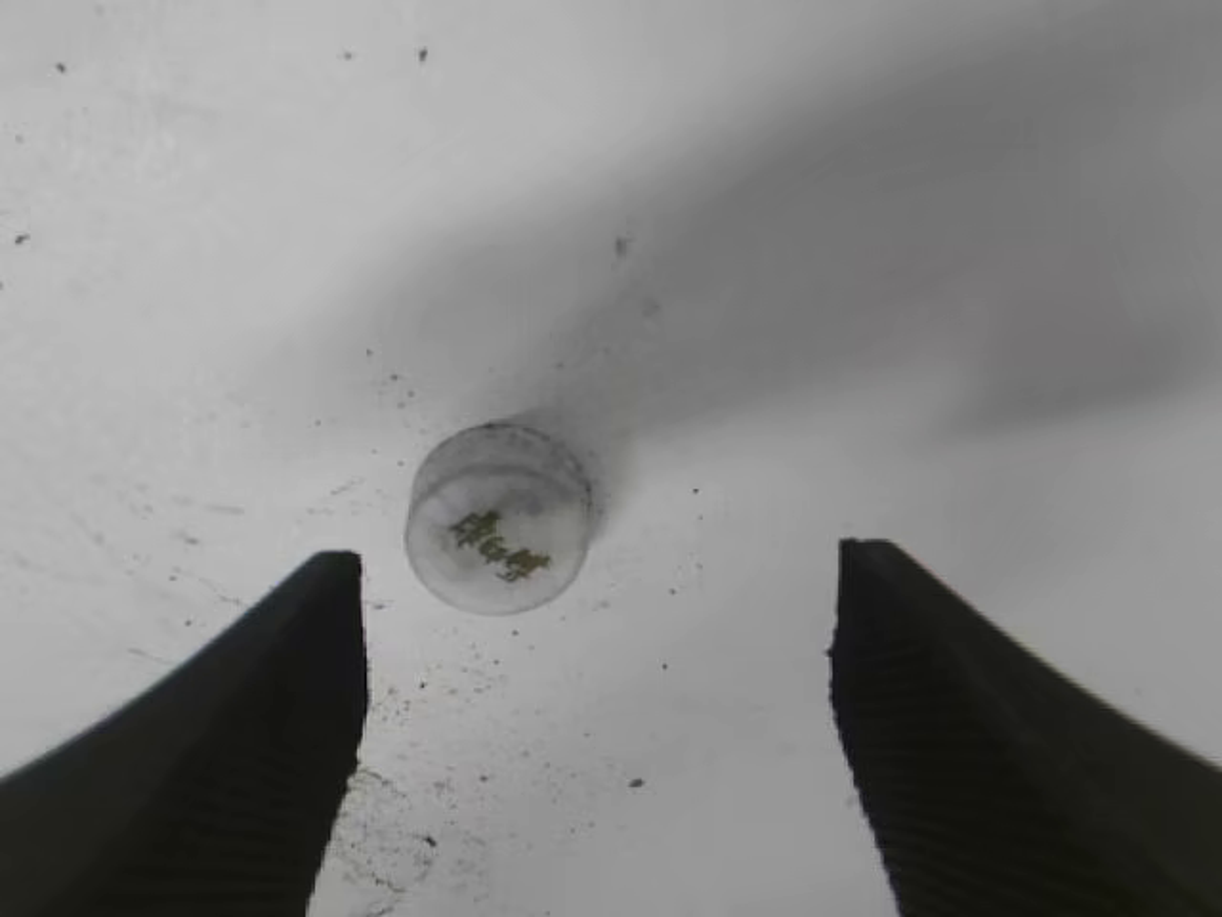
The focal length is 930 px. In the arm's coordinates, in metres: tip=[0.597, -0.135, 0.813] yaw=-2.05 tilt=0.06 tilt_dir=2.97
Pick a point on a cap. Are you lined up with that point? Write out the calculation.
Cap: pixel (499, 518)
Going straight down, the gripper lands at: (599, 492)
Error right in the image ≈ -0.016 m
Error up in the image ≈ 0.000 m
Image right, in the arm's axes = (cos(yaw), sin(yaw)) = (cos(-2.05), sin(-2.05)) = (-0.461, -0.887)
Image up, in the arm's axes = (-sin(yaw), cos(yaw)) = (0.887, -0.461)
Move = error right × image right + error up × image up = -0.016 × (-0.461, -0.887) + 0.000 × (0.887, -0.461) = (0.007, 0.014) m
Target = tip + move = (0.597, -0.135) + (0.007, 0.014) = (0.604, -0.121) m
Distance to move = √(0.007² + 0.014²) = 0.016 m
Lined up (within 0.02 m)? 0.016 < 0.02, so yes
